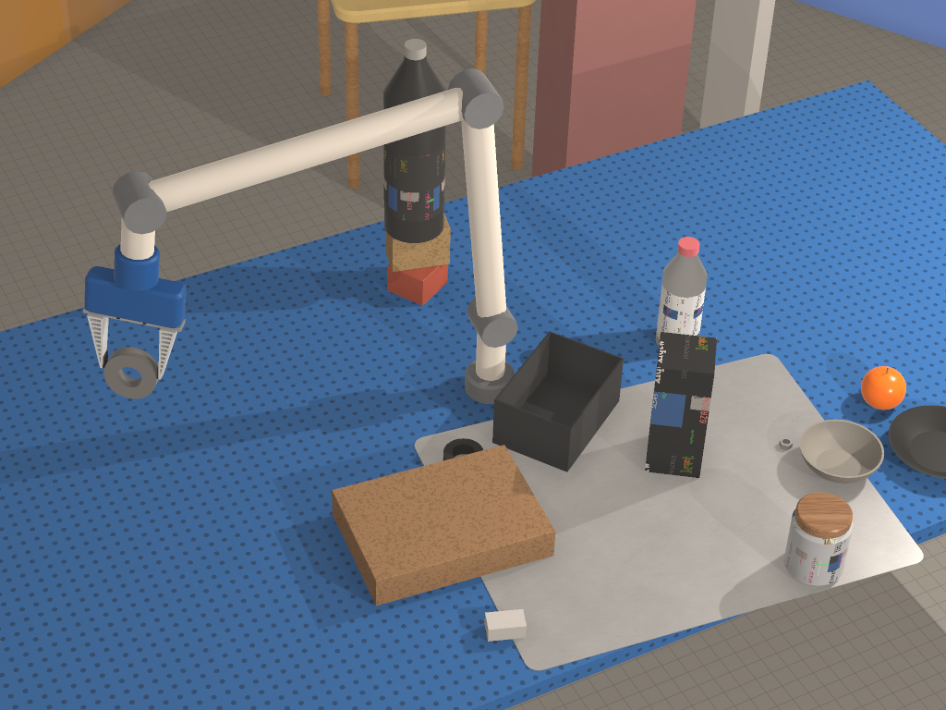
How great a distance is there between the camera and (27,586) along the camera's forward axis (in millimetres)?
2487

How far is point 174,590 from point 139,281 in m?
0.40

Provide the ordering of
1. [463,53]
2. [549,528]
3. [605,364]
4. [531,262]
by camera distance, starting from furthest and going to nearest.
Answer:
[463,53], [531,262], [605,364], [549,528]

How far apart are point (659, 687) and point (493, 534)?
952 mm

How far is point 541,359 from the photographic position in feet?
9.08

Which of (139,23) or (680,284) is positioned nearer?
(680,284)

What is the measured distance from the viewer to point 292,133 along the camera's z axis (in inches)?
179.52

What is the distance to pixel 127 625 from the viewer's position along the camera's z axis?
2.44 m

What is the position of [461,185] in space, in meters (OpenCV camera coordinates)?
(-0.026, -0.384, 4.424)

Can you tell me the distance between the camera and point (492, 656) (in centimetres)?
242.0

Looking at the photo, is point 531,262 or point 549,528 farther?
point 531,262

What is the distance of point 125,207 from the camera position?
233.9cm

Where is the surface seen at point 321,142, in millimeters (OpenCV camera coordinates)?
(-185, -260, 2392)

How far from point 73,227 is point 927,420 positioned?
2178 millimetres

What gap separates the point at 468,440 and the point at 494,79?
7.283 ft

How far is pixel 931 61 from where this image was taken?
191.50 inches

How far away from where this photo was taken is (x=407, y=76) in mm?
2688
